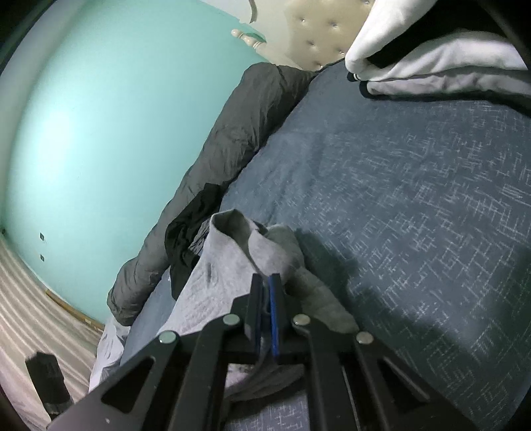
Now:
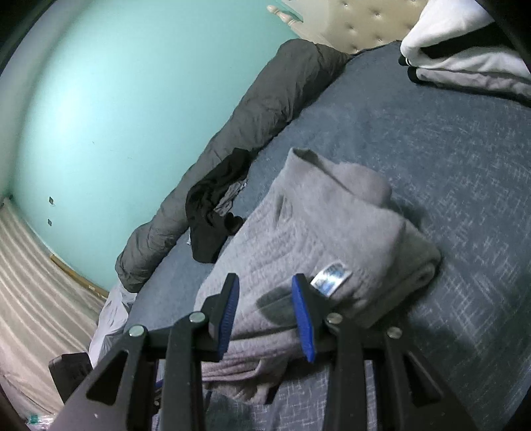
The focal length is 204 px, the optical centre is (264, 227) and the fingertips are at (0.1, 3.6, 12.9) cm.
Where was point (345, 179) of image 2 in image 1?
[252, 253]
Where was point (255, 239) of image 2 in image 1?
[195, 295]
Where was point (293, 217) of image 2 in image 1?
[219, 283]
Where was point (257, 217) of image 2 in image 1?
[197, 275]
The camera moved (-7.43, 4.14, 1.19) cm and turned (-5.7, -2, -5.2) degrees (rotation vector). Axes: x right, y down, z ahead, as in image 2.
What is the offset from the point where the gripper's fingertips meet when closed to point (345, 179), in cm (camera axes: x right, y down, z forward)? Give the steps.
Match in image 1: (252, 253)
Lens distortion: too large to triangulate
Depth by eye ≈ 15.0 cm
Right of the camera ≈ 6.4 cm
Down from the camera ≈ -3.8 cm
Offset = (right, down, depth) − fingertips = (6.4, -3.8, 15.0) − (0.1, 3.6, 12.9) = (6.3, -7.4, 2.1) cm
Would closing now pinch that exact spot? no
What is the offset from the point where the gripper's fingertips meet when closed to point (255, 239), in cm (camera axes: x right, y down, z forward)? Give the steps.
Match in image 1: (195, 295)
Lens distortion: too large to triangulate
Depth by eye ≈ 22.0 cm
Right of the camera = (x − centre x) × depth ÷ focal length = (255 − 264) × 22.0 ÷ 204 = -1.0 cm
Down from the camera = (y − centre y) × depth ÷ focal length = (239 − 227) × 22.0 ÷ 204 = 1.3 cm
Offset = (right, down, depth) − fingertips = (-1.0, 1.3, 22.0) − (0.1, 3.6, 12.9) = (-1.1, -2.3, 9.1) cm
Would closing now pinch that exact spot? no
